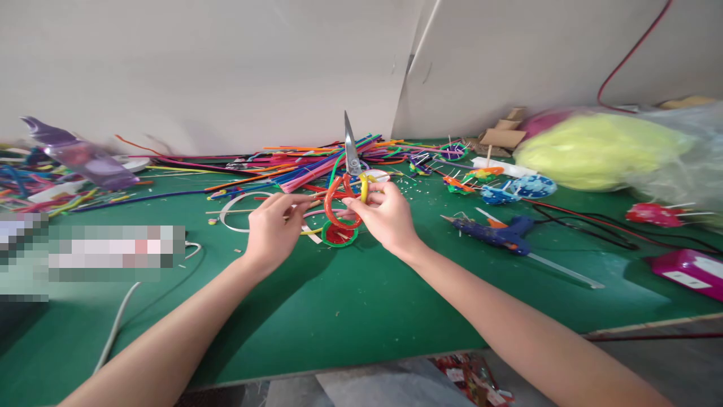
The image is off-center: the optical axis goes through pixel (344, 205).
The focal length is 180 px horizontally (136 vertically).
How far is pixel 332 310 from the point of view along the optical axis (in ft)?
0.714

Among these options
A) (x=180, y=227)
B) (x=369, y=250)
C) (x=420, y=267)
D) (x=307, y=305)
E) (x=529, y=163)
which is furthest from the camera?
(x=529, y=163)

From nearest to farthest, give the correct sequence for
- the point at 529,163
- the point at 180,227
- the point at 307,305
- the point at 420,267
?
the point at 420,267, the point at 307,305, the point at 180,227, the point at 529,163

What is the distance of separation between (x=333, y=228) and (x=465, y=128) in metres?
0.592

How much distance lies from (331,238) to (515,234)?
287 mm

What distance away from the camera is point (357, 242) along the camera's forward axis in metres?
0.296

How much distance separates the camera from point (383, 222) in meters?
0.208

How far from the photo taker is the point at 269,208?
8.32 inches

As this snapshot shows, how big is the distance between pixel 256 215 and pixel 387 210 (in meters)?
0.153

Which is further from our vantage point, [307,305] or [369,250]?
[369,250]

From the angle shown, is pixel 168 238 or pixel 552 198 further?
pixel 552 198

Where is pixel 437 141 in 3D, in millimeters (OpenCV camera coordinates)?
(347, -317, 683)

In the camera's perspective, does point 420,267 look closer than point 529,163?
Yes

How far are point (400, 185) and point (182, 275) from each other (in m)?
0.442

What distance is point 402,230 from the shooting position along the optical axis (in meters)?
0.203

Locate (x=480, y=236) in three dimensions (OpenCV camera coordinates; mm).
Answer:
(216, 65, 291)

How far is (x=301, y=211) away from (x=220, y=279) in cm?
13.2

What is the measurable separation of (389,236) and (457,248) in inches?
6.21

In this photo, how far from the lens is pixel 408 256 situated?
0.197 meters

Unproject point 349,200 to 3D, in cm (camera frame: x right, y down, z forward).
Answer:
(0.7, -0.9, 24.7)

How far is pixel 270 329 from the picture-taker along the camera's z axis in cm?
20.4

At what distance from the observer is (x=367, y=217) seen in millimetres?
218

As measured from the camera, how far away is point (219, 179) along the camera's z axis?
17.50 inches
